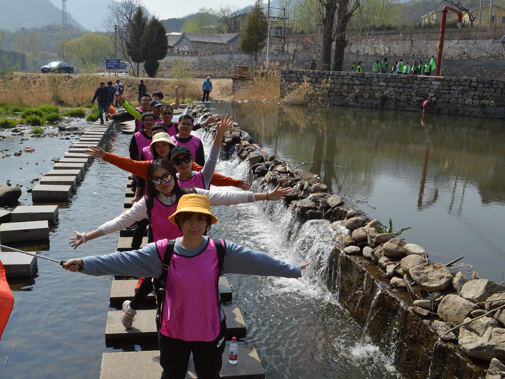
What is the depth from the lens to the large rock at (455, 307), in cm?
363.7
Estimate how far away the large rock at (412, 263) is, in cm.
438.3
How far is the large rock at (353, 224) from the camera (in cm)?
565.2
